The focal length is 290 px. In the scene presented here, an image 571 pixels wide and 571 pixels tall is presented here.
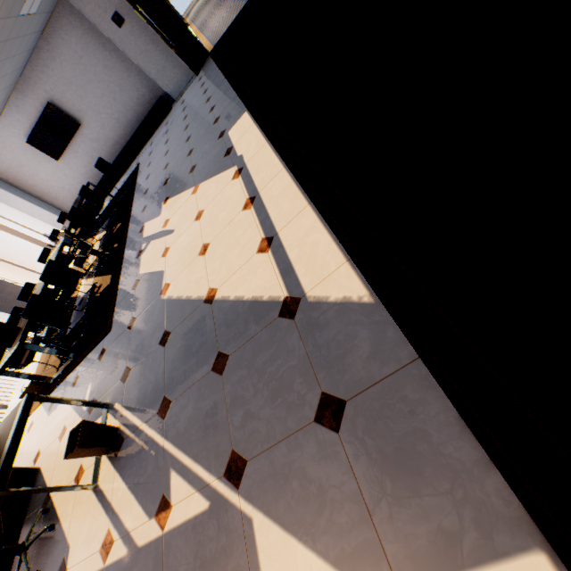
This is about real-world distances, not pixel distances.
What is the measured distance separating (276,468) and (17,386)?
316 inches

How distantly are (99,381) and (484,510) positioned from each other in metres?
4.09

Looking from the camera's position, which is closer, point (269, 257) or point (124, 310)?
point (269, 257)

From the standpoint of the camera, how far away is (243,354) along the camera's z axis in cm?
213

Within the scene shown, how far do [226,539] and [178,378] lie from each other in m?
1.27

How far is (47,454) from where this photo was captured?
377 cm

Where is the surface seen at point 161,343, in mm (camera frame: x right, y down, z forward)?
(-1315, 617, 3016)

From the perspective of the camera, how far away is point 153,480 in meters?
2.21

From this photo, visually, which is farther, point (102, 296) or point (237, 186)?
point (102, 296)

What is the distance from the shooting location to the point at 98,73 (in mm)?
7816

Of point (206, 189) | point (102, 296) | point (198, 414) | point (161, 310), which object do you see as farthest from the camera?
point (102, 296)

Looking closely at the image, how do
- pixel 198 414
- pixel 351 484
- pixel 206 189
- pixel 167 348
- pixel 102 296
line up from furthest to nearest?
pixel 102 296, pixel 206 189, pixel 167 348, pixel 198 414, pixel 351 484

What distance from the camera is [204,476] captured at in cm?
189

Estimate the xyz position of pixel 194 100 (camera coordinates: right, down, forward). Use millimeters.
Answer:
(-2245, -4544, 7008)

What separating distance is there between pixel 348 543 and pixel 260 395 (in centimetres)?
87

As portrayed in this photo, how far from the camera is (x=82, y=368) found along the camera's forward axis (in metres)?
4.25

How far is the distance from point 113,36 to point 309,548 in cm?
1041

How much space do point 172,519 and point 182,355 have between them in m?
1.20

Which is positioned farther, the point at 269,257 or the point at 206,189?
the point at 206,189

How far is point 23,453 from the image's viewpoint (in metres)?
4.39

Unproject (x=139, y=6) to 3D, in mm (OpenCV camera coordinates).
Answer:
(-3491, -6672, 6832)

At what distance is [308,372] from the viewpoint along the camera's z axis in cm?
170

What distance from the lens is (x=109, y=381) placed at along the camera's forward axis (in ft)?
11.4
